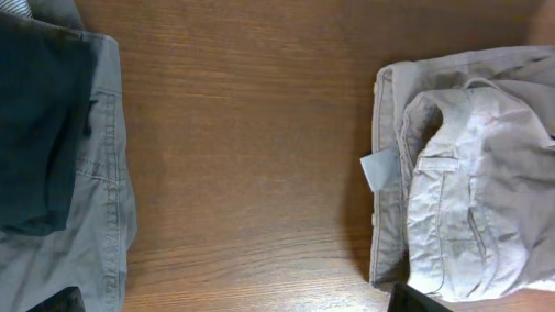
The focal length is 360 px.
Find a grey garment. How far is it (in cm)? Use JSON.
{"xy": [537, 77], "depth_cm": 36.9}
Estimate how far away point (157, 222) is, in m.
0.315
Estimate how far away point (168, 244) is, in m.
0.319
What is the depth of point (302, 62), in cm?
34.4
